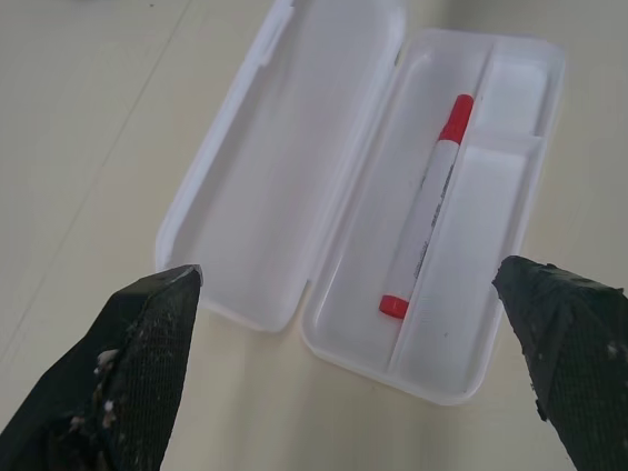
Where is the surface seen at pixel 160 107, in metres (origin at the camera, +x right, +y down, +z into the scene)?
(-0.114, -0.095, 0.329)

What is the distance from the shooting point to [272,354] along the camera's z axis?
23.5 cm

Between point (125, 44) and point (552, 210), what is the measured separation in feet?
1.140

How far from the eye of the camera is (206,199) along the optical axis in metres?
0.163

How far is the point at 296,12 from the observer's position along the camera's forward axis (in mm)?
185

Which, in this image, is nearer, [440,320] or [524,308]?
[524,308]

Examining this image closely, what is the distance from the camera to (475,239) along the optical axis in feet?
0.754

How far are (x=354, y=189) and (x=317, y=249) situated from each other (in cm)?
4.1

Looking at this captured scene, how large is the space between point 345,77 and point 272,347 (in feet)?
0.484

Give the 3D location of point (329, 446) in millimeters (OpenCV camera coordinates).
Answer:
(8, 103, 215)

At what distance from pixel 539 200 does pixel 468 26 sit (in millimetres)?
129

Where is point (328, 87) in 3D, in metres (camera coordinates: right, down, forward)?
(0.007, -0.074, 0.220)

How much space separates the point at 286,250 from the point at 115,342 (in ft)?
0.509

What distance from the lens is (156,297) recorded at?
0.253ft

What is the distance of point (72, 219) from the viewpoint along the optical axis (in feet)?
1.017

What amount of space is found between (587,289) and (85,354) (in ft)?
0.265

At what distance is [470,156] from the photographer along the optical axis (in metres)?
0.247

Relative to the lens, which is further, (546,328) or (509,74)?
(509,74)

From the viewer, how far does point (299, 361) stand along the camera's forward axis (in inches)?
9.06

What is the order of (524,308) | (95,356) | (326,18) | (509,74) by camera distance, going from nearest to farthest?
(95,356) < (524,308) < (326,18) < (509,74)

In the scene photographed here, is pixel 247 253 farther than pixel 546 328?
Yes

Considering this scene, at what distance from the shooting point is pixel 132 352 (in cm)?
6.6

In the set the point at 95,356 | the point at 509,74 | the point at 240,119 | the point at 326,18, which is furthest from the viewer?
the point at 509,74
